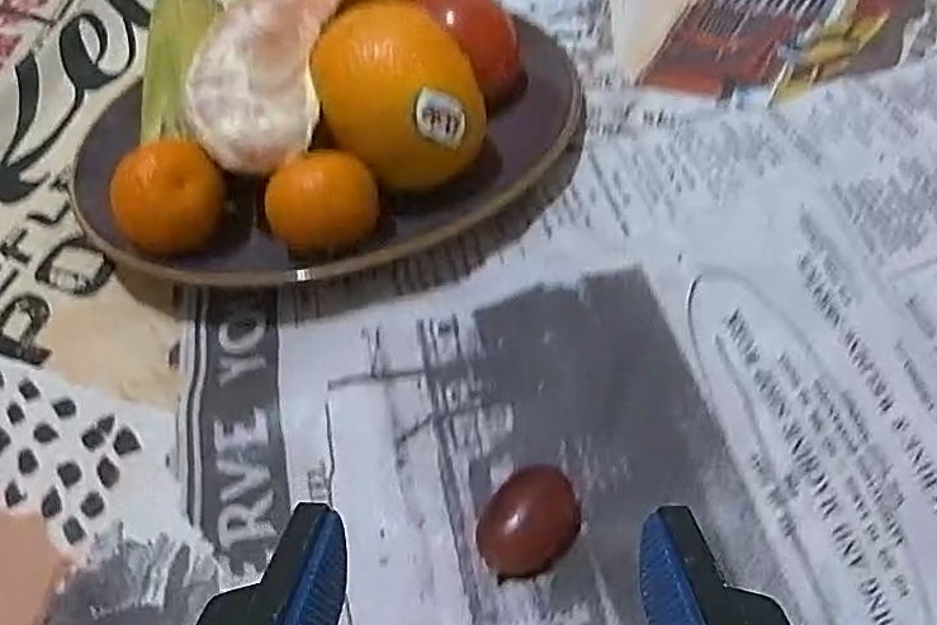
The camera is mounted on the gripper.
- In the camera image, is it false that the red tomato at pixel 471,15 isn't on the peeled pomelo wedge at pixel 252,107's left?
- no
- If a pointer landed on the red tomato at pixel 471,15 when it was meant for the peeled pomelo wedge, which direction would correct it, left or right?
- left
